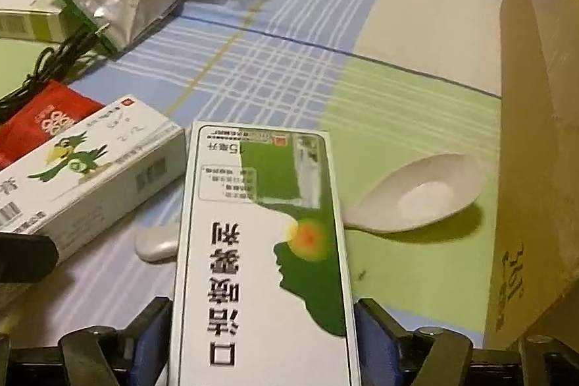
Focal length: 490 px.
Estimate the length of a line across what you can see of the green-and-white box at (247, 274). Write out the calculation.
Real size ≈ 4.8 cm
Opposite edges: (177, 272), (348, 277)
Size in the image = √((348 - 177)² + (277 - 272)²) = 171 px
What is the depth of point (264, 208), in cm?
15.1
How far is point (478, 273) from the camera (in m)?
0.198
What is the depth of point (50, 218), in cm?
17.2
